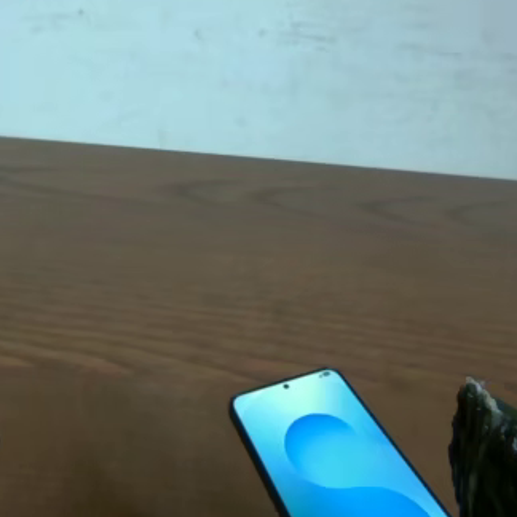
My fingers need to get to the phone. Left or right, up or down, forward or back, by how much each (cm)? Round it. Reply in plain English.
=> Shift 6 cm right, 15 cm down and 11 cm forward.
